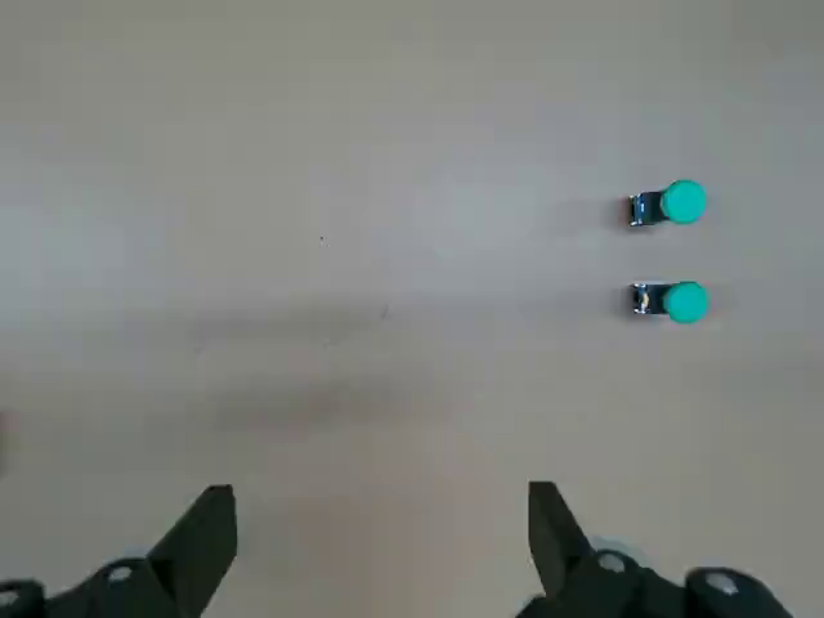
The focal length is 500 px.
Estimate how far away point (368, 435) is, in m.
0.525
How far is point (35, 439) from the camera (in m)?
0.524
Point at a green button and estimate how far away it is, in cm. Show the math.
Pixel: (685, 198)
Edges: (662, 202), (706, 202)
Apparent span = 706 − 662 = 44 px
Actual span ≈ 3.7 cm
Distance = focal length × actual span / apparent span = 500 × 3.7 / 44 = 42.0 cm
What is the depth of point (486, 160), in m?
0.496
